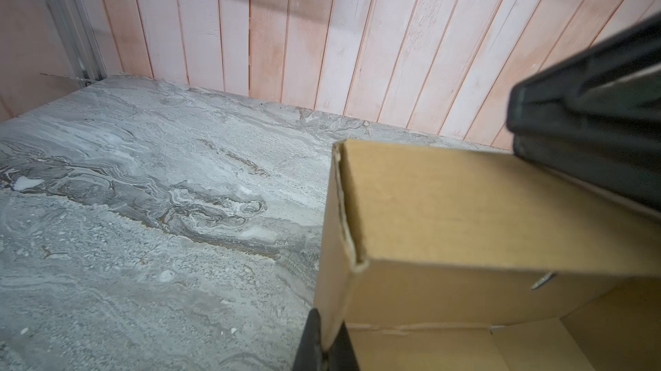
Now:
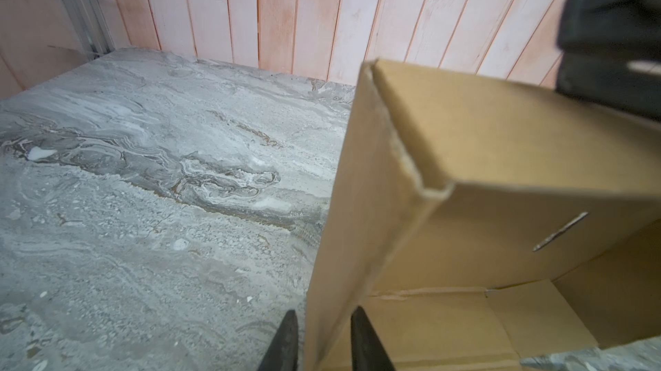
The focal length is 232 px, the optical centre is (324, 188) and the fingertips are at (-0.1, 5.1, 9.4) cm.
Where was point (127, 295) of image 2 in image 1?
[111, 330]
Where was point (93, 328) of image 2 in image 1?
[75, 366]
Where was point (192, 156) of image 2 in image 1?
[181, 186]
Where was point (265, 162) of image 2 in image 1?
[253, 191]
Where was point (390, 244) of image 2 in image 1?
[342, 301]
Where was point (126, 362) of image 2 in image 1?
out of view
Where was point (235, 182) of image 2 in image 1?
[222, 211]
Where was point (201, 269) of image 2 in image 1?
[187, 301]
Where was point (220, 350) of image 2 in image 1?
out of view
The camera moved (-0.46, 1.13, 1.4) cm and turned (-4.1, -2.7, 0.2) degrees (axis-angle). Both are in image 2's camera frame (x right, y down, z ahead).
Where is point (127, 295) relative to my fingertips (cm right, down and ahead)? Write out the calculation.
In image 1: (111, 330)
Lens distortion: small, but non-square pixels can throw off triangulation
Depth by eye ≈ 15.3 cm
Right of the camera ≈ -12.9 cm
Down from the camera ≈ 6.6 cm
From the fingertips = (right, down, depth) - fingertips = (-12.9, 6.6, 15.3) - (-0.1, 5.1, 9.4) = (-12.8, 1.5, 5.9) cm
Between the fingers? no
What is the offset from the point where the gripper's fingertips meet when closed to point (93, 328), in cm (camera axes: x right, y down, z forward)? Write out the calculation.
In image 1: (75, 366)
Lens distortion: small, but non-square pixels can throw off triangulation
Depth by eye ≈ 13.8 cm
Right of the camera ≈ -13.7 cm
Down from the camera ≈ 7.8 cm
From the fingertips = (right, down, depth) - fingertips = (-13.7, 7.8, 13.8) - (-0.1, 5.1, 9.4) = (-13.6, 2.7, 4.4) cm
Between the fingers? no
